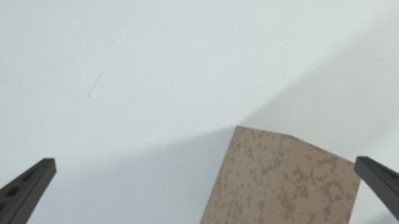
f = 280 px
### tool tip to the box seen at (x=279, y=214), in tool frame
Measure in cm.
4.1 to the right, then 5.2 down, then 3.3 forward

